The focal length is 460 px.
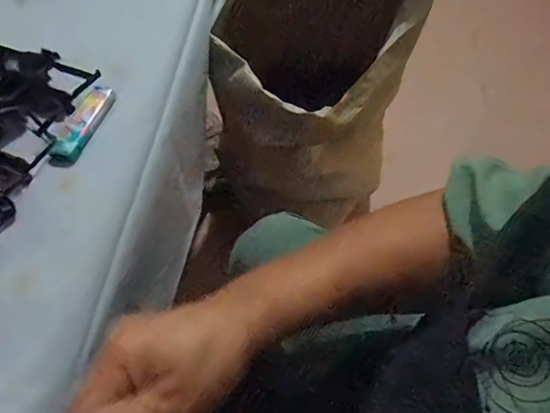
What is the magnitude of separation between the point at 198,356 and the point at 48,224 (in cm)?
18.4

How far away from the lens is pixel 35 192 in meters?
0.362

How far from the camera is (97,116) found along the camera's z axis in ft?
1.283

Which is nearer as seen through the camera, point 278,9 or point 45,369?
point 45,369

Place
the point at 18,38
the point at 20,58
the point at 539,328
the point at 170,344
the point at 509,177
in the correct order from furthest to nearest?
the point at 18,38 > the point at 20,58 > the point at 509,177 > the point at 170,344 > the point at 539,328

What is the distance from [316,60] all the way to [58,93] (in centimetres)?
42.2

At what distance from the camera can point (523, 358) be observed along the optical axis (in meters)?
0.207

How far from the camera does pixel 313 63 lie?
0.717m

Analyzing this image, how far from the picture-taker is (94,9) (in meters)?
0.526

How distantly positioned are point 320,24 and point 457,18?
0.952 ft

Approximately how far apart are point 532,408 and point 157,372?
17.6 centimetres

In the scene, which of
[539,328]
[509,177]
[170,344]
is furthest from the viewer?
[509,177]

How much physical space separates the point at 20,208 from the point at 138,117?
0.448 ft

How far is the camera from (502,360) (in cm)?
21.4

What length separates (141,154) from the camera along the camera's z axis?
410 millimetres

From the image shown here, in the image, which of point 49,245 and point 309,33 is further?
point 309,33

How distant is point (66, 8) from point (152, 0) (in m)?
0.097

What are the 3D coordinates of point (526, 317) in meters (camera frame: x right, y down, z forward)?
(0.116, 0.051, 0.210)

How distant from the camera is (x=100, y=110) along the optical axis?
392 mm

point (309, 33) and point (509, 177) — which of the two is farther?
point (309, 33)

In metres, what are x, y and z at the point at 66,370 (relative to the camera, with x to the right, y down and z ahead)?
(-0.136, 0.107, 0.297)

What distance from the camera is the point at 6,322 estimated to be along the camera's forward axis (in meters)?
0.308

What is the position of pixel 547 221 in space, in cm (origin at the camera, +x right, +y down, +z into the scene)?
(14.8, 0.8, 24.8)
